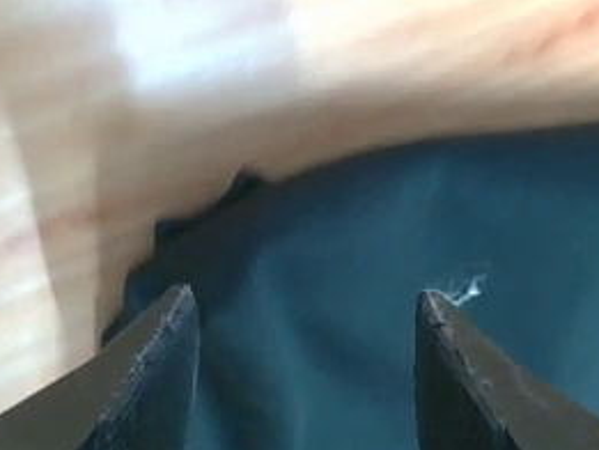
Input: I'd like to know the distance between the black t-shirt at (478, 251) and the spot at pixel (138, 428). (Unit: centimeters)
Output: approximately 15.0 centimeters
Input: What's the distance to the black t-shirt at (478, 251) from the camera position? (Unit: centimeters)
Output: approximately 23.4 centimeters
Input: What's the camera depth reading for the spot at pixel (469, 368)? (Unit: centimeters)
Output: approximately 10.9 centimeters
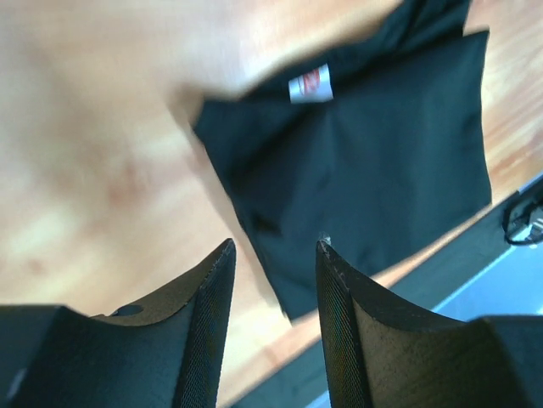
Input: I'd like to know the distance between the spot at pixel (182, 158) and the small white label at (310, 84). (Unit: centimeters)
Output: approximately 9.3 centimeters
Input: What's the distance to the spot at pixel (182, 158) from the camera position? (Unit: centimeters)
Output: approximately 19.8 centimeters
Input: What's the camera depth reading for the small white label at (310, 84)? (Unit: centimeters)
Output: approximately 21.2 centimeters
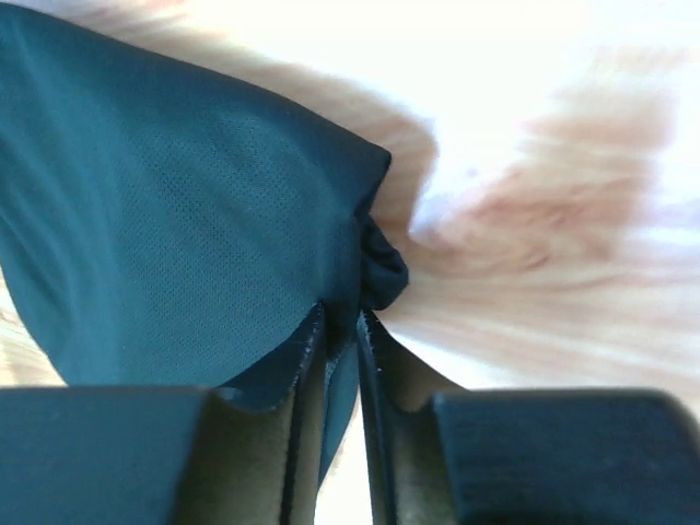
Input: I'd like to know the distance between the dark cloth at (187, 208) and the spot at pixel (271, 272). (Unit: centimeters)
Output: approximately 4.0 centimeters
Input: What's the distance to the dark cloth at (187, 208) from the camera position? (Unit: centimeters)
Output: approximately 15.5 centimeters
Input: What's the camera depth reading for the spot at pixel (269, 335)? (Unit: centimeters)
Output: approximately 16.1 centimeters
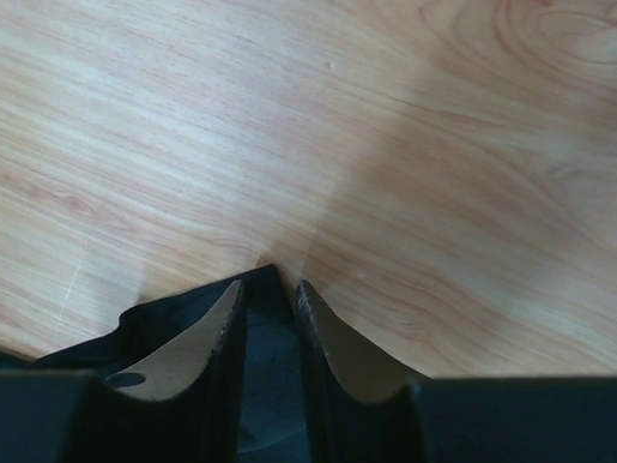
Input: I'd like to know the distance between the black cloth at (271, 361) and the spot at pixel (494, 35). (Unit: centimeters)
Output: approximately 11.8 centimeters
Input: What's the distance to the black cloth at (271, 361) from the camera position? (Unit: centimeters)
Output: approximately 16.1 centimeters
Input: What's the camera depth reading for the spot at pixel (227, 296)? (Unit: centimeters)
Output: approximately 12.9 centimeters
